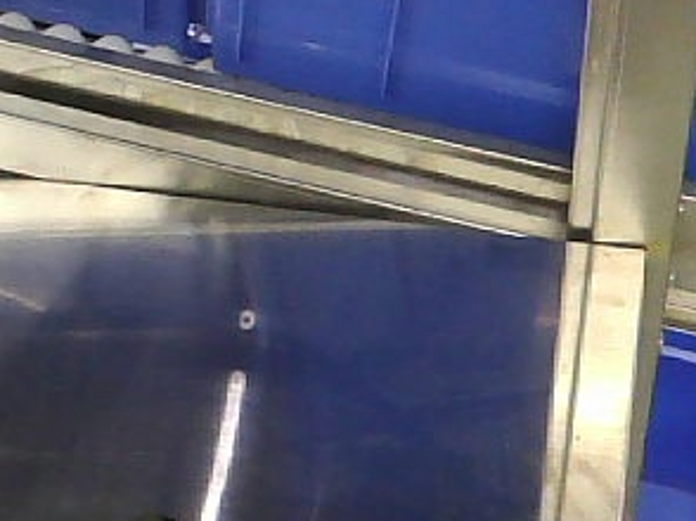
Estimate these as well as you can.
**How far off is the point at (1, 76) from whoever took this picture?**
78.9 centimeters

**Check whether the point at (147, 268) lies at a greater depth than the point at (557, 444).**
Yes

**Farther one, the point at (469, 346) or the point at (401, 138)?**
The point at (401, 138)

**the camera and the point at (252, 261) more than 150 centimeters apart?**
No

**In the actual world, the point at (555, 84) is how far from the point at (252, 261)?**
22.9 centimeters

